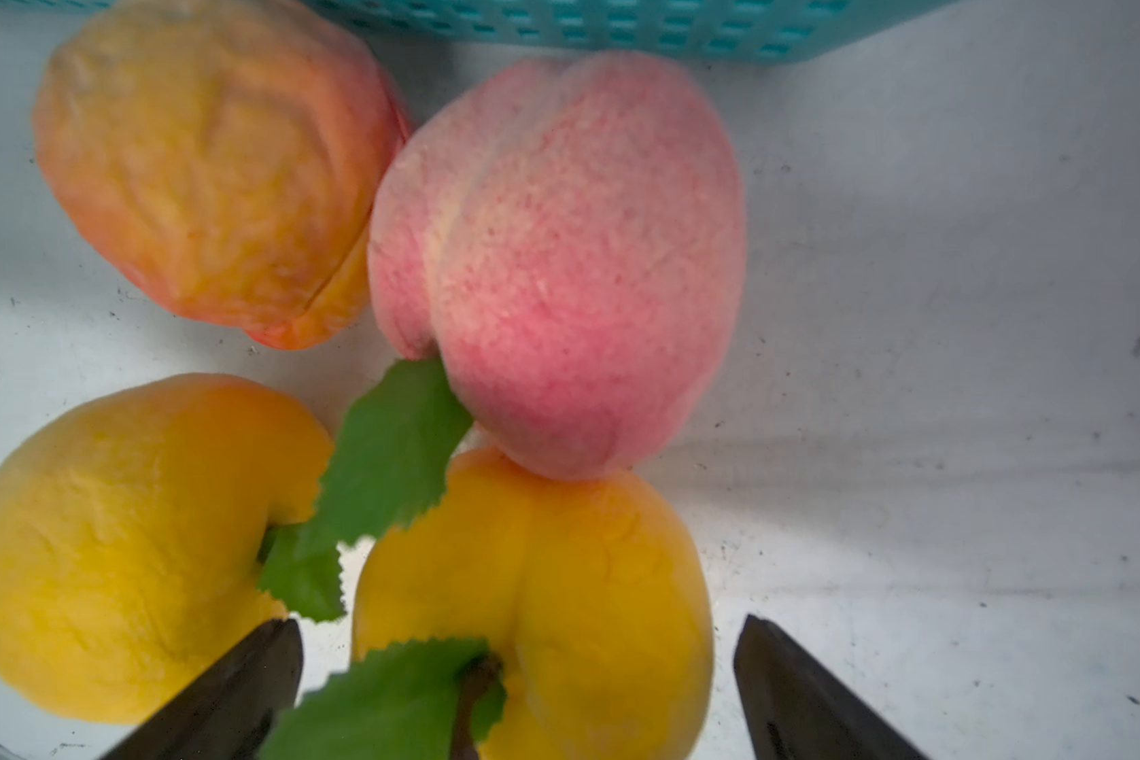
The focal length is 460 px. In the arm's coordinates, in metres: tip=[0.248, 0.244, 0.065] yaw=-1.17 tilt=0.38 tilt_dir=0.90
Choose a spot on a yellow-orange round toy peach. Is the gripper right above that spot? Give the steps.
Yellow-orange round toy peach: at (220, 128)
Where the gripper would land: (522, 646)
Offset right in the image ≈ -0.053 m
Offset up in the image ≈ 0.094 m
Image right, in the arm's axes = (cos(yaw), sin(yaw)) = (cos(-1.17), sin(-1.17)) = (0.390, -0.921)
Image up, in the arm's axes = (-sin(yaw), cos(yaw)) = (0.921, 0.390)
Move = offset right × image right + offset up × image up = -0.053 × (0.390, -0.921) + 0.094 × (0.921, 0.390) = (0.066, 0.085) m
New position = tip + move = (0.248, 0.244) + (0.066, 0.085) = (0.314, 0.329) m
Length of the move = √(0.066² + 0.085²) = 0.108 m
Lined up (within 0.02 m)? 0.108 ≥ 0.02, so no
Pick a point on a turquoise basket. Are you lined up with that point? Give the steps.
Turquoise basket: at (741, 18)
Where the gripper would land: (522, 646)
Offset right in the image ≈ 0.039 m
Offset up in the image ≈ 0.116 m
Image right, in the arm's axes = (cos(yaw), sin(yaw)) = (cos(-1.17), sin(-1.17)) = (0.390, -0.921)
Image up, in the arm's axes = (-sin(yaw), cos(yaw)) = (0.921, 0.390)
Move = offset right × image right + offset up × image up = 0.039 × (0.390, -0.921) + 0.116 × (0.921, 0.390) = (0.122, 0.009) m
New position = tip + move = (0.248, 0.244) + (0.122, 0.009) = (0.370, 0.253) m
Length of the move = √(0.122² + 0.009²) = 0.122 m
Lined up (within 0.02 m)? 0.122 ≥ 0.02, so no
